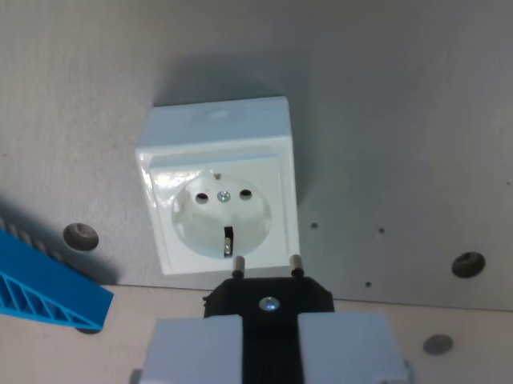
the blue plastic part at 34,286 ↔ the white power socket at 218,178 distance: 117 millimetres
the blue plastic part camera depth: 236 millimetres
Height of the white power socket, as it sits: 51 millimetres
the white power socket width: 59 millimetres
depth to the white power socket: 191 millimetres
